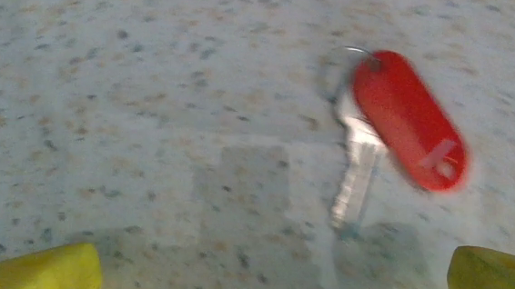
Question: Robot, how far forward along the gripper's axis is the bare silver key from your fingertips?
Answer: That'd be 3.0cm.

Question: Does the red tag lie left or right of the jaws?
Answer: Right.

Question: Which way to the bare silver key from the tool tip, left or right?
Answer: I'd say right.

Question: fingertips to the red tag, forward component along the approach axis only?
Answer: 3.4cm.

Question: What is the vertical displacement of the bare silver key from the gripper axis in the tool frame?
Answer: About 1.9cm up.

